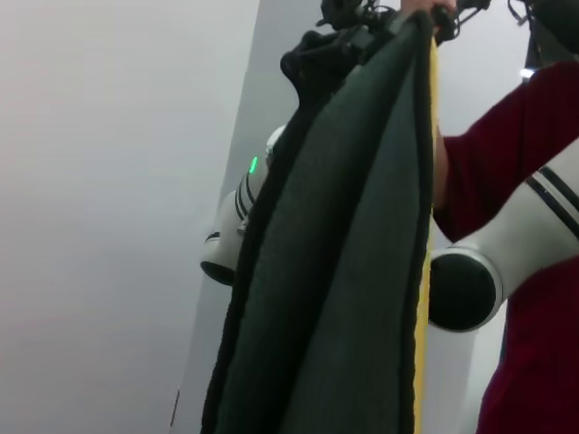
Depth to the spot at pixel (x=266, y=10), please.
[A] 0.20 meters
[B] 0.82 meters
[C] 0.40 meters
[B] 0.82 meters
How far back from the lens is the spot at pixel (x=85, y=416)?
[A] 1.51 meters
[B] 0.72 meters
[B] 0.72 meters
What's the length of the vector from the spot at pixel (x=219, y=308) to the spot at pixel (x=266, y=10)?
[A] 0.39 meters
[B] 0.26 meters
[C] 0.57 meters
[A] 0.39 meters
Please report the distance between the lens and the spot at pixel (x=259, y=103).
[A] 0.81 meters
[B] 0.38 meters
[A] 0.81 meters
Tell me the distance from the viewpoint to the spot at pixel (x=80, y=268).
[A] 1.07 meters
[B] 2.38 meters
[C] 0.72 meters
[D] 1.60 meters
[C] 0.72 meters
